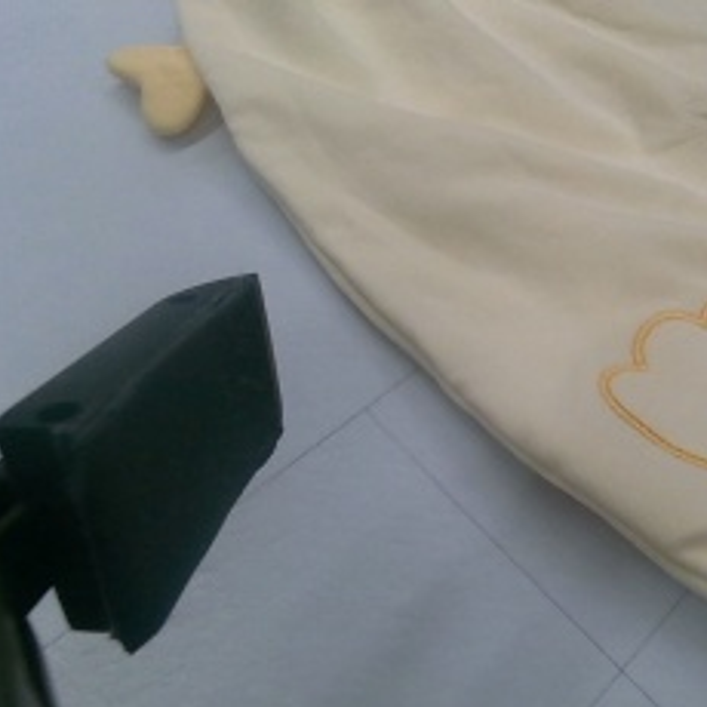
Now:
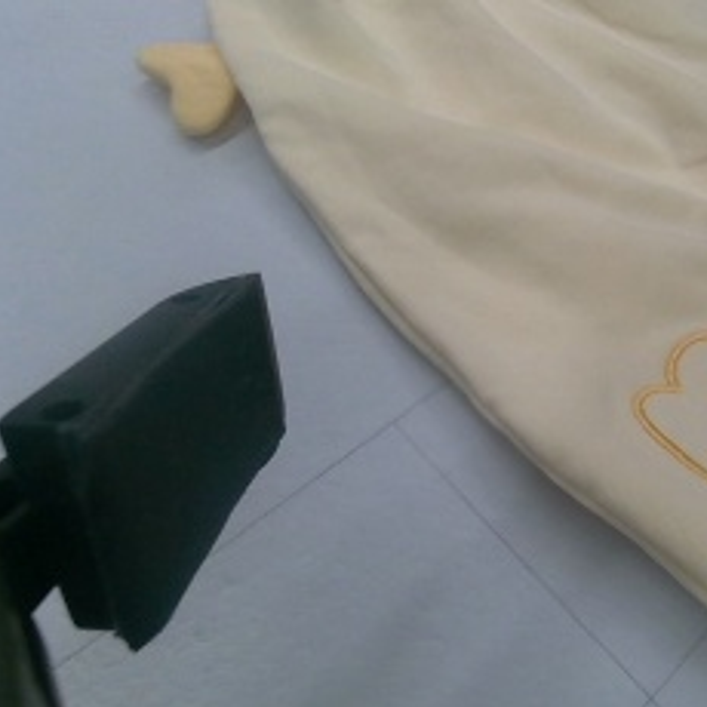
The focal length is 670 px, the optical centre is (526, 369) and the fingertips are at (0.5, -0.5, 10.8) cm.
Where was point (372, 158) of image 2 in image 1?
[340, 152]
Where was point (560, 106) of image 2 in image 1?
[528, 95]
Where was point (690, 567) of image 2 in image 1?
[654, 538]
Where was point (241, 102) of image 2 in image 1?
[210, 101]
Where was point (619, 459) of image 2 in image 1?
[584, 436]
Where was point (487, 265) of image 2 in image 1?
[456, 253]
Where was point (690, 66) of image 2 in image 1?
[655, 53]
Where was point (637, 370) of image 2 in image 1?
[604, 350]
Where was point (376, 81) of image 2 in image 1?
[344, 76]
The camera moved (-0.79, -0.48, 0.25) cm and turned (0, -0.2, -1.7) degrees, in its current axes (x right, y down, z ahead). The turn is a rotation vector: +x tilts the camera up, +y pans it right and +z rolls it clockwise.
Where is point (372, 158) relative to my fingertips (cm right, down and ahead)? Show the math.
Match in image 1: (340, 152)
Lens distortion: small
With the camera's turn undone = (340, 152) rotated by (0, 0.2, 1.7) degrees = (349, 147)
Disparity in x = 349 - 372 = -23 px
Pixels from centre = 349 - 526 = -177 px
Depth = (focal length * move right - pixels from centre * move ahead) / disparity = (670 * (-0.79) - (-177) * 0.25) / (-23) = (-529.3 - (-44.25)) / (-23) = -485.05 / (-23) = 21.1 cm
Right of the camera = (x - centre x) * depth / focal length = (372 - 526) * 21.1 / 670 = -4.8 cm
Down from the camera = (y - centre y) * depth / focal length = (158 - 369) * 21.1 / 670 = -6.6 cm
Offset = (right, down, depth) - fingertips = (-4.8, -6.6, 21.1) - (0.5, -0.5, 10.8) = (-5.3, -6.1, 10.3) cm
Between the fingers? no
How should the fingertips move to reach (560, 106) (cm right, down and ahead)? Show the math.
Match in image 1: (528, 95)
Lens distortion: small
With the camera's turn undone = (528, 95) rotated by (0, 0.2, 1.7) degrees = (538, 95)
Disparity in x = 538 - 560 = -22 px
Pixels from centre = 538 - 526 = 12 px
Depth = (focal length * move right - pixels from centre * move ahead) / disparity = (670 * (-0.79) - 12 * 0.25) / (-22) = (-529.3 - 3) / (-22) = -532.3 / (-22) = 24.2 cm
Right of the camera = (x - centre x) * depth / focal length = (560 - 526) * 24.2 / 670 = 1.2 cm
Down from the camera = (y - centre y) * depth / focal length = (106 - 369) * 24.2 / 670 = -9.5 cm
Offset = (right, down, depth) - fingertips = (1.2, -9.5, 24.2) - (0.5, -0.5, 10.8) = (0.7, -9.0, 13.4) cm
Between the fingers? no
